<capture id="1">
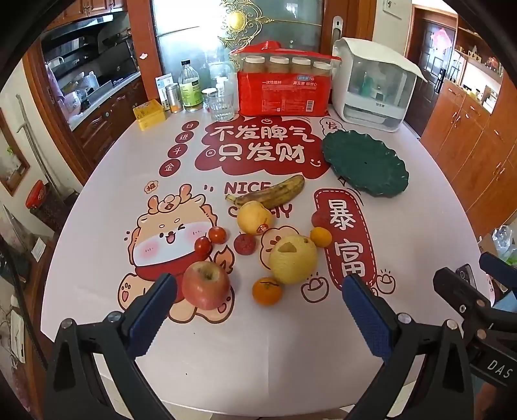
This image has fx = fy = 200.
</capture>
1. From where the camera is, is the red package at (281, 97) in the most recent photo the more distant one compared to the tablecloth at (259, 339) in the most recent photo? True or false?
True
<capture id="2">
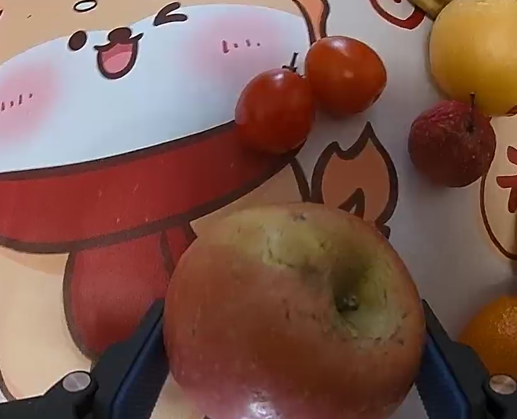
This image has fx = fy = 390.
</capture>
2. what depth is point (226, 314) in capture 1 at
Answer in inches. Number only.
10.2
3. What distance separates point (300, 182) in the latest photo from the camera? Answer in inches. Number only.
5.4
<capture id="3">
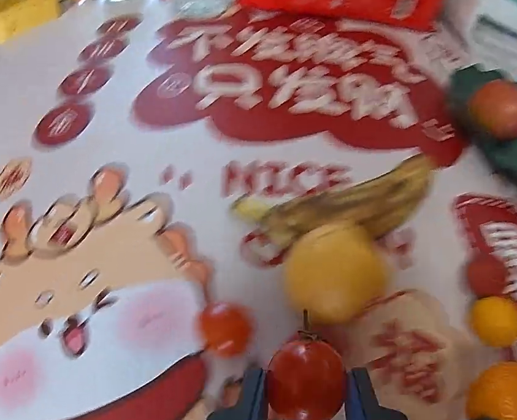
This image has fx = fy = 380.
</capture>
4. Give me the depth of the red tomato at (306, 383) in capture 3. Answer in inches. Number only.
4.0
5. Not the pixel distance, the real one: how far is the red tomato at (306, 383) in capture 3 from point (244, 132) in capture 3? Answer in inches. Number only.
9.0
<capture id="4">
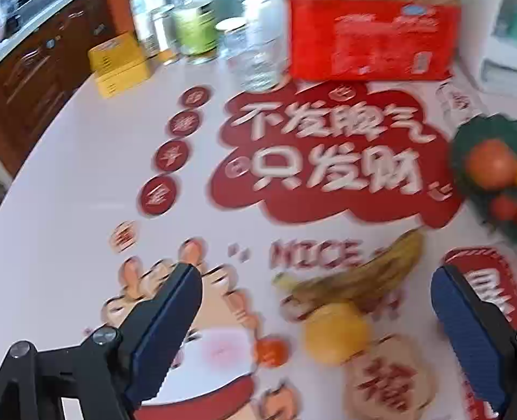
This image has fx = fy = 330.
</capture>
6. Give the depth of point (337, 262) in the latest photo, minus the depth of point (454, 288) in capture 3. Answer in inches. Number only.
3.9
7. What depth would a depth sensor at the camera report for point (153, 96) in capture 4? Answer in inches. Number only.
21.1
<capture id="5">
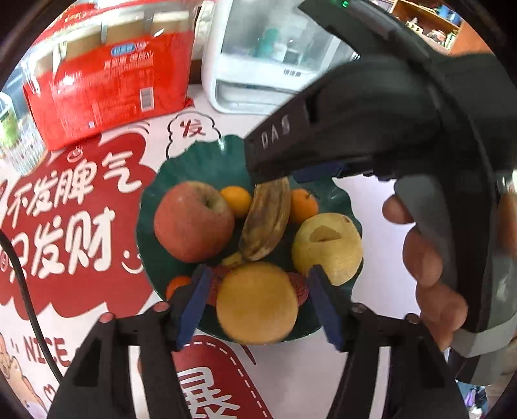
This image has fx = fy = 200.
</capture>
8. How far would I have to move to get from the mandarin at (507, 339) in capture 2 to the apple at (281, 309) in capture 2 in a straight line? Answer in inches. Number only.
3.5
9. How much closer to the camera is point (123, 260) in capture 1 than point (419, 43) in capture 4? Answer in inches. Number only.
4.9
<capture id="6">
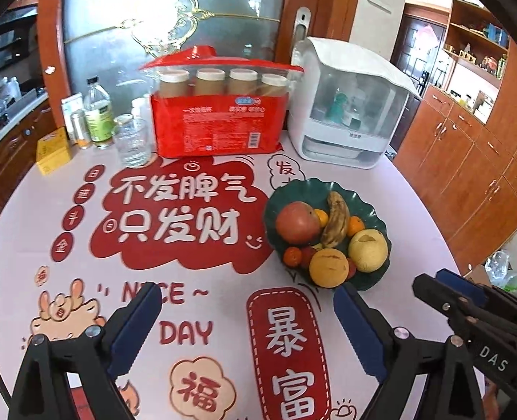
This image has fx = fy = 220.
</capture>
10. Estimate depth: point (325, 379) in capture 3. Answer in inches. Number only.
4.1
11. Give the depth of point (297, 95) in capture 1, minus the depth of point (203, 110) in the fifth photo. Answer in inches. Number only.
7.5
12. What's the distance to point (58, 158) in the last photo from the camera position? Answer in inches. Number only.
15.7
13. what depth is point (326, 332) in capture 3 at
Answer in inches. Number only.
8.0
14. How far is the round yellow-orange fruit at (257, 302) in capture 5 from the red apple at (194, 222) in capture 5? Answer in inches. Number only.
2.8
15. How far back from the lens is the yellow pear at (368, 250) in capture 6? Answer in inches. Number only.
12.1
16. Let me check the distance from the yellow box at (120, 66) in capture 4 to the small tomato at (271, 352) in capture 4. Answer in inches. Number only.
21.0
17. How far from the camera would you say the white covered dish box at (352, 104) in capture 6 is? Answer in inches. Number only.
17.3
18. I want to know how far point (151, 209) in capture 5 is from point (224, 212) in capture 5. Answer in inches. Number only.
3.0
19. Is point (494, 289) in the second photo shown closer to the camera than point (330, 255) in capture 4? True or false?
True
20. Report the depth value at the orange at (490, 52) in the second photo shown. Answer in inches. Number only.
4.3
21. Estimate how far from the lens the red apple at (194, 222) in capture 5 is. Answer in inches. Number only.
5.5
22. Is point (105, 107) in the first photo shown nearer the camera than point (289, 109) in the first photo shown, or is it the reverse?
point (289, 109) in the first photo shown
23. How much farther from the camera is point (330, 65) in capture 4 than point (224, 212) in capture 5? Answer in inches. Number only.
12.6
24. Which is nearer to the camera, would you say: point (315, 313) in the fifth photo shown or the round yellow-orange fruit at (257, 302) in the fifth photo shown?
round yellow-orange fruit at (257, 302) in the fifth photo shown
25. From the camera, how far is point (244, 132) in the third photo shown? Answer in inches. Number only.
11.8
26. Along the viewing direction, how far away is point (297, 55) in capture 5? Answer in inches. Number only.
9.4
